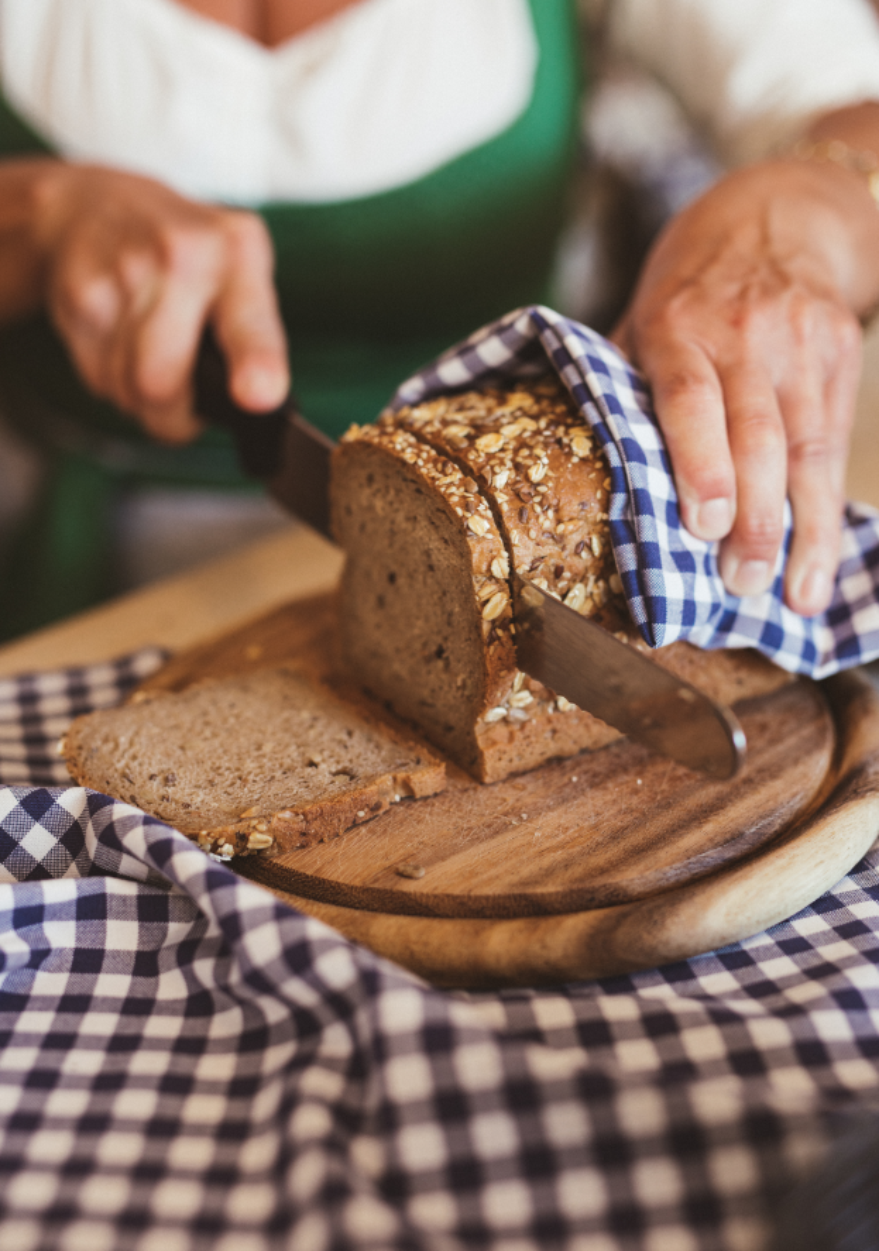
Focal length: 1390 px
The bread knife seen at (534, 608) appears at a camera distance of 50.1 cm.
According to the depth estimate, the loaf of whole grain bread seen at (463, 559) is 51.1 cm from the camera.
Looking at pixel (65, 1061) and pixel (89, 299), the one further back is pixel (89, 299).
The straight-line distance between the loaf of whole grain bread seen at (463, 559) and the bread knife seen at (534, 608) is 3.2 cm.
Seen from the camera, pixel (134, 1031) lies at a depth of 45.1 cm.
